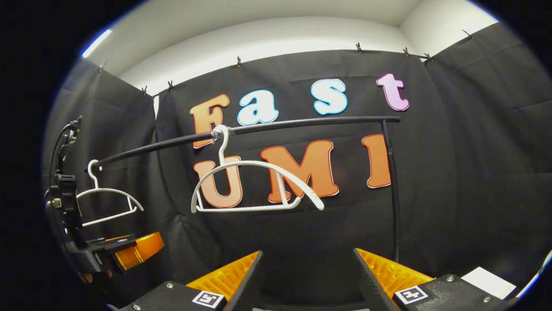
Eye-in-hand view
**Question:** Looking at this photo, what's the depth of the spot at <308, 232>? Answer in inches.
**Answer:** The camera is 34.0 in from the spot at <308, 232>.

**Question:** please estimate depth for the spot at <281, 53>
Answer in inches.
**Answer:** Close to 44.3 in.

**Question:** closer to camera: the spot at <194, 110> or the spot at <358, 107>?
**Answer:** It's the spot at <358, 107>.

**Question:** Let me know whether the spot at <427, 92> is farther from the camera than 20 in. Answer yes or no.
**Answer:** yes

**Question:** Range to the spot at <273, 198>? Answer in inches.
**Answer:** Estimated at 36.8 in.

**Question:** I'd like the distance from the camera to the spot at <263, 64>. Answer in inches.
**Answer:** 40.4 in.

